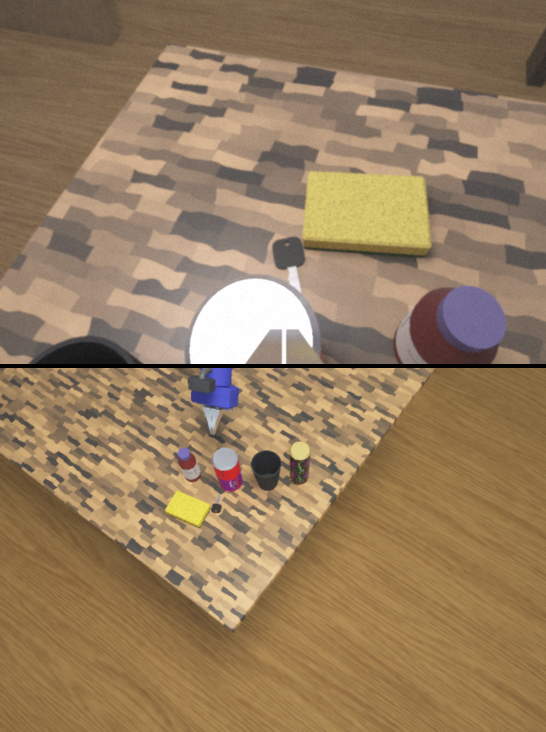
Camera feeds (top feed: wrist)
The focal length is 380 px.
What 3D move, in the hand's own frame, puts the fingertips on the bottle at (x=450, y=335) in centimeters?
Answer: right by 8, down by 5 and forward by 7
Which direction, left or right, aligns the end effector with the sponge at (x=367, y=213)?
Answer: right
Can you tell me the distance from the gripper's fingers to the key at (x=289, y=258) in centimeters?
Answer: 21
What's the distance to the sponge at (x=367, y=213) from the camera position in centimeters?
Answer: 32
